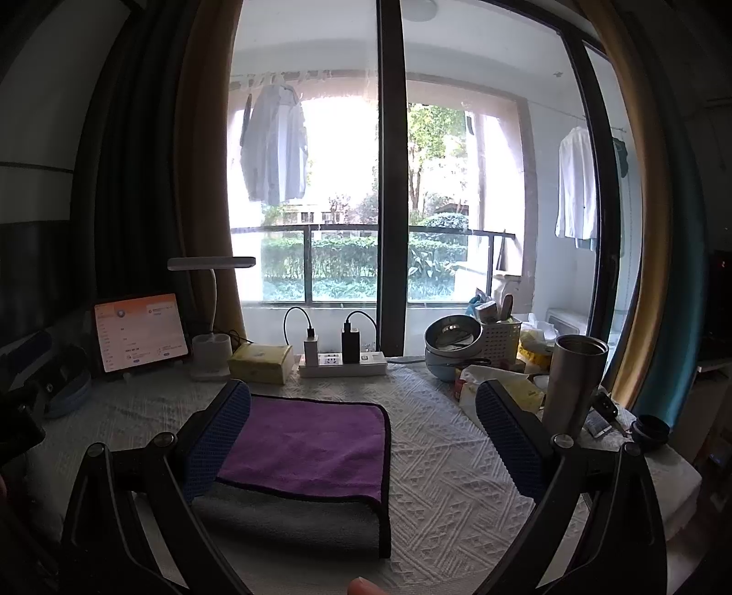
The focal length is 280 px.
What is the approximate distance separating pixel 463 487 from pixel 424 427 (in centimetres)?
13.7

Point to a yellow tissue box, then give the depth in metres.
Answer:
(261, 362), 0.522 metres

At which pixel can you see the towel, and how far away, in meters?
[311,449], 0.345 meters

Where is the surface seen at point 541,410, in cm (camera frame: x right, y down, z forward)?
(29.7, 18.4, 37.1)

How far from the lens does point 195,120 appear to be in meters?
0.494

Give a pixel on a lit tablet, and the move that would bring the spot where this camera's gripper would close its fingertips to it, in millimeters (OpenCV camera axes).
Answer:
(140, 334), offset (-514, 46, 370)

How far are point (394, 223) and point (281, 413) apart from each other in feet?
1.703

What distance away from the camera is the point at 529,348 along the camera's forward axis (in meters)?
0.519

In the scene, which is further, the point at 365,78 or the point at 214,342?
the point at 365,78

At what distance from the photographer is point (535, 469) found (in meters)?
0.062

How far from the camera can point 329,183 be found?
714 millimetres

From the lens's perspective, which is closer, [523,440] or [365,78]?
[523,440]

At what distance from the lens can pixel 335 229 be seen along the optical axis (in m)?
0.747

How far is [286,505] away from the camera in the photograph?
239 millimetres

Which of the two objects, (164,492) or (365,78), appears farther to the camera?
(365,78)

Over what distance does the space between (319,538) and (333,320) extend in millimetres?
631

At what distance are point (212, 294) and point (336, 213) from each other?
38.6 cm

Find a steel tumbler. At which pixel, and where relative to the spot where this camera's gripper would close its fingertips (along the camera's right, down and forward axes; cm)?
(572, 385), offset (28.5, 8.1, 16.3)

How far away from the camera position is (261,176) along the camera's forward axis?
68.4 cm

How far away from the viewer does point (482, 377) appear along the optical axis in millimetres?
411

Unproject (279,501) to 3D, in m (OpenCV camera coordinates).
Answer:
(-0.091, 0.224, 0.243)

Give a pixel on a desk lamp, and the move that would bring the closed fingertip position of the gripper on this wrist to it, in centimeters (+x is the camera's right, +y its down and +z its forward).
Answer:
(211, 263), offset (-24.6, -9.3, 27.9)
